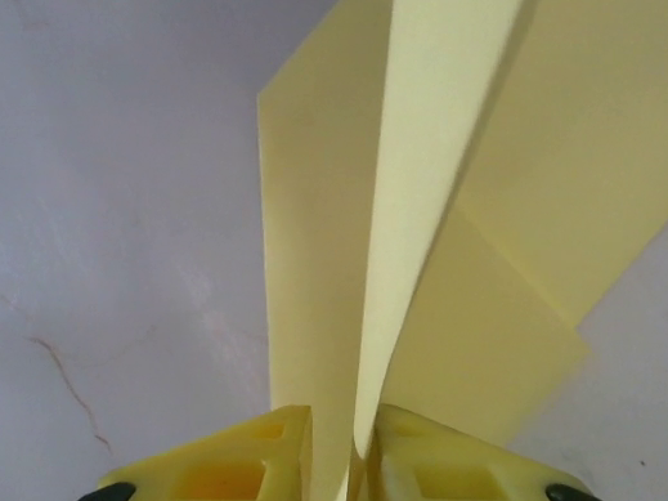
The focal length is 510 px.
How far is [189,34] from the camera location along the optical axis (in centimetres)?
15.2

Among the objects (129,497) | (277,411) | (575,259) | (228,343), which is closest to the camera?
(129,497)

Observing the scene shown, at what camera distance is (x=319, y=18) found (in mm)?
140

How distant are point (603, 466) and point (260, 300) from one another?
85 mm

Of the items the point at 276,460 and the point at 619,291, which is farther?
the point at 619,291

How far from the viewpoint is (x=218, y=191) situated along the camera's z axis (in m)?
0.140

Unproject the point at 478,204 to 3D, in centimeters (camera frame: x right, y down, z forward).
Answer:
(3.4, -1.1, 11.8)

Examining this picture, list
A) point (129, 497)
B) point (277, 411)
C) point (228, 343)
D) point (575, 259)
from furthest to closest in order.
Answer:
point (228, 343) → point (575, 259) → point (277, 411) → point (129, 497)

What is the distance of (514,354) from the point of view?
0.110m

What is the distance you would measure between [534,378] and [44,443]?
0.132m

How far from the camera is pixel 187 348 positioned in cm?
13.4

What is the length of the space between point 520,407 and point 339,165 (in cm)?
7.1

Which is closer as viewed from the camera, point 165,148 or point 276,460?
point 276,460

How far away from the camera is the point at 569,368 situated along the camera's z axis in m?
0.107

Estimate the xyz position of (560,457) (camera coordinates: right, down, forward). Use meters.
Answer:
(0.047, 0.043, 0.104)

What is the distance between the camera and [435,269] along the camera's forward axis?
0.381ft

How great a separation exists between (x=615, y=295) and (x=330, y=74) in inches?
3.47

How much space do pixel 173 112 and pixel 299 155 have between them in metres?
0.044

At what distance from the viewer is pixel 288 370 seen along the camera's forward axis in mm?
125

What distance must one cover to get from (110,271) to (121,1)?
0.088 m

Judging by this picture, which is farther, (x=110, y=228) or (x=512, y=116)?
(x=110, y=228)

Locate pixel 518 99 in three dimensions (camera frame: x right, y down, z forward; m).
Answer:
(0.044, -0.036, 0.120)

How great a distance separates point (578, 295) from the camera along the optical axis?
0.357ft
